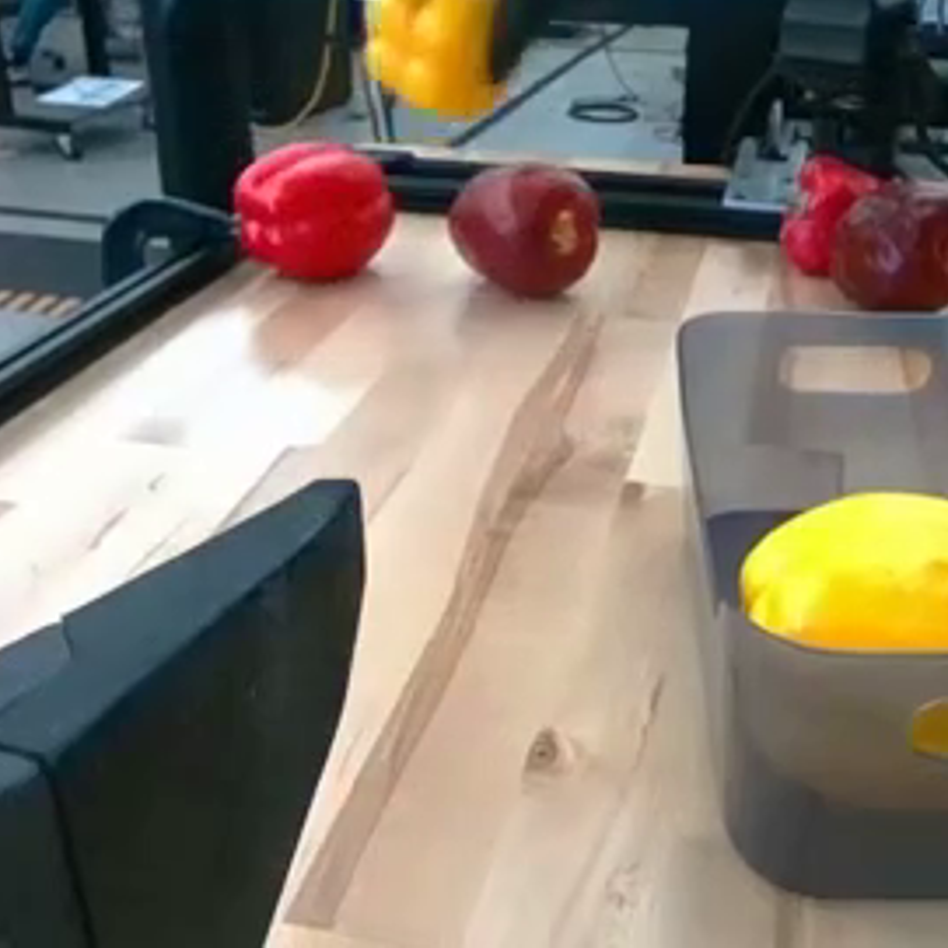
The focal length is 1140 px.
(1) Seen from the wrist camera, is moving the dark red apple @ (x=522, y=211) toward the red bell pepper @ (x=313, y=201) a move to the right or to the left? Answer in JSON.
Solution: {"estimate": "left"}
(2) Is the dark red apple narrow enough to grasp if the fingers open to 0.1 m? Answer in JSON.
Solution: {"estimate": true}
(3) Is the red bell pepper under 0.061 m across? Answer in JSON.
Solution: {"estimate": false}
